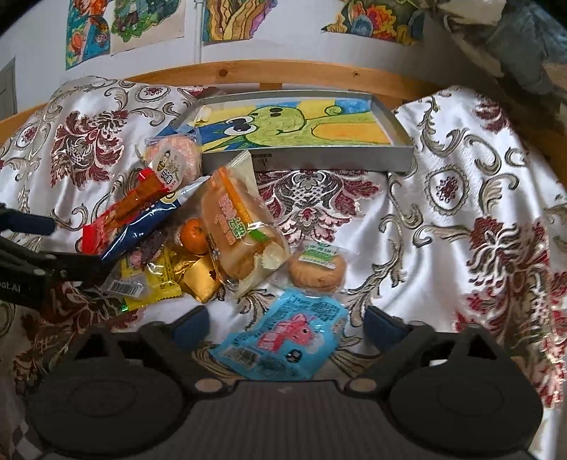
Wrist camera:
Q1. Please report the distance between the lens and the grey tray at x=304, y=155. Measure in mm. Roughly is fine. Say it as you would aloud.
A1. Two hundred eighty-nine millimetres.

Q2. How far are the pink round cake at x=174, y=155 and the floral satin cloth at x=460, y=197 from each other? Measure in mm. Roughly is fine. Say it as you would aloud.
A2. Three hundred twenty millimetres.

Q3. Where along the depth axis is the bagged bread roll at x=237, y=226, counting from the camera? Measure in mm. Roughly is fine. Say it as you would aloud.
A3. One hundred ninety-seven millimetres.

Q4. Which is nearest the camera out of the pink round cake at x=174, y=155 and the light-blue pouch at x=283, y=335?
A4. The light-blue pouch.

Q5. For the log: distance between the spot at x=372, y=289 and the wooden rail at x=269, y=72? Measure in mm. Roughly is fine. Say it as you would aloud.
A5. Four hundred eighty-eight millimetres.

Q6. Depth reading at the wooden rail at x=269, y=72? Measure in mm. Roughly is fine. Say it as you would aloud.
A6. Four hundred sixty-five millimetres.

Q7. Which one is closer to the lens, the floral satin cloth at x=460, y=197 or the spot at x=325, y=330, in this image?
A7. The spot at x=325, y=330.

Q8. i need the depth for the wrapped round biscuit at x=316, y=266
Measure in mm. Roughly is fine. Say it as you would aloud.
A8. Two hundred twelve millimetres.

